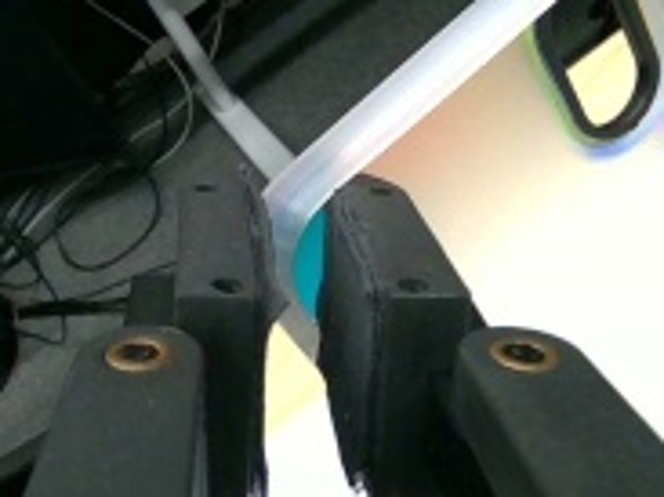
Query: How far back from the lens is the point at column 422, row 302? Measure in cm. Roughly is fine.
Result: approx. 8 cm
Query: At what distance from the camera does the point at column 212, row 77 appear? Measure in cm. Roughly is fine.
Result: approx. 158 cm
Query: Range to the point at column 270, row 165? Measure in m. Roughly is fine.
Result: approx. 1.47 m
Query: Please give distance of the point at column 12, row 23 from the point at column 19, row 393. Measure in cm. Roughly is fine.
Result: approx. 68 cm
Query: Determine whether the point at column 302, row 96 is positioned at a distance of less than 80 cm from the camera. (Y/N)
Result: N
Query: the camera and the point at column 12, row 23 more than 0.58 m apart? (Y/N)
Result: Y
